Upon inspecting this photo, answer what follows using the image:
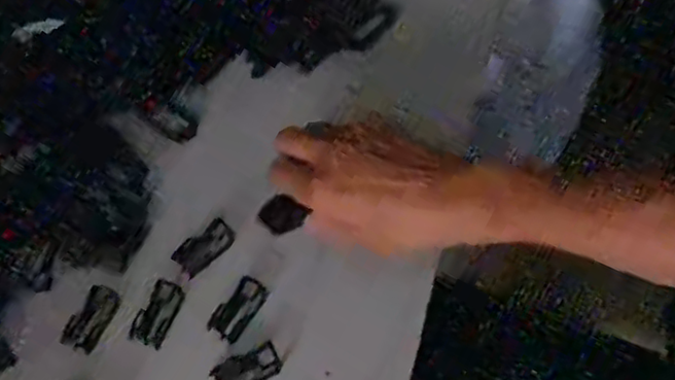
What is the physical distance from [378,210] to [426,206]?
2.9cm

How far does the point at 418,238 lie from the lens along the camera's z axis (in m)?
0.406

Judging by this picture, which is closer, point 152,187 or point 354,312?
point 354,312

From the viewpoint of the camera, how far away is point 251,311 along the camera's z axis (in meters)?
0.409

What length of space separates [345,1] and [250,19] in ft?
0.226

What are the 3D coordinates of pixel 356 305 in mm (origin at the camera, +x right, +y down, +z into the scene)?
(11, 68, 402)

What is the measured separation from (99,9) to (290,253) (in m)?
0.218

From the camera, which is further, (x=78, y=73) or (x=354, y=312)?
(x=78, y=73)

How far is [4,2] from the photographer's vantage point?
0.454 metres

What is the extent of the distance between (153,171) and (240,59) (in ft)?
0.328

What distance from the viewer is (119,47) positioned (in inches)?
18.72

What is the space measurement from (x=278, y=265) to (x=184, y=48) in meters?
0.175

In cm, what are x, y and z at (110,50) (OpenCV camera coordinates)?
(-15.6, -9.6, 47.4)

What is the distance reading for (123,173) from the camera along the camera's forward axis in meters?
0.476

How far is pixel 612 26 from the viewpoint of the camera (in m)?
0.319

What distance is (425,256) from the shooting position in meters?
0.405

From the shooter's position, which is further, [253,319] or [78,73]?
[78,73]

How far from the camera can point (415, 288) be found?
402 millimetres

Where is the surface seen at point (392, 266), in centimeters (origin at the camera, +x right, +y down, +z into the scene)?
(3.3, 4.6, 40.6)

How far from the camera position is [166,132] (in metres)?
0.487

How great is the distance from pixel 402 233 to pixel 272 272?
83 millimetres
